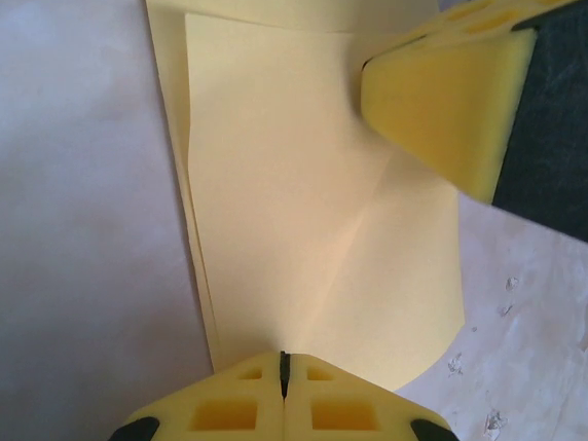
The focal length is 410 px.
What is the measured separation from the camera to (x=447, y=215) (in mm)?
134

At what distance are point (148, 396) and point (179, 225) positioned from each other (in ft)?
0.112

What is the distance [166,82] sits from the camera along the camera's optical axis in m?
0.079

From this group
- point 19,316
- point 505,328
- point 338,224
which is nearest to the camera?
point 19,316

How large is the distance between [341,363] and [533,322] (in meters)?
0.116

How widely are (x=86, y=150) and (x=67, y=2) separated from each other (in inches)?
1.00

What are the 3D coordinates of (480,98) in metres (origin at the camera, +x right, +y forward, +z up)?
(0.036, 0.078, 0.023)

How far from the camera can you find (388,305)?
11.8cm

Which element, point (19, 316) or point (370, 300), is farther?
point (370, 300)

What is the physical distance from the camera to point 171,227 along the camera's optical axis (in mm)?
80

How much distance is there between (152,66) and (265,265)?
1.88 inches

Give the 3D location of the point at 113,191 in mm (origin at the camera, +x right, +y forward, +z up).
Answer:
(-33, 74, 5)

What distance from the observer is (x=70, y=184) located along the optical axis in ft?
0.227

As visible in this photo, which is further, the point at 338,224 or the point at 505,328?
the point at 505,328

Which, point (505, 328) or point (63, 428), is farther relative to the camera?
point (505, 328)

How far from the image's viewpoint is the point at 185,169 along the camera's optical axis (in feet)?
0.267

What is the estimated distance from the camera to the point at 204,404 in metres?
0.069

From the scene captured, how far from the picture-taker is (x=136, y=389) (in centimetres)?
7.6

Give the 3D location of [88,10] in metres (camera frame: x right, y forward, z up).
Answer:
(-0.037, 0.071, 0.037)

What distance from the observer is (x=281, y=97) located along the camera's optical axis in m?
0.094

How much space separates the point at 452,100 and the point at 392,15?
0.048 m

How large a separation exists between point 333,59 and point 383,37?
0.070ft

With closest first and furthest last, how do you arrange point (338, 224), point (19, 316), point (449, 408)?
point (19, 316)
point (338, 224)
point (449, 408)
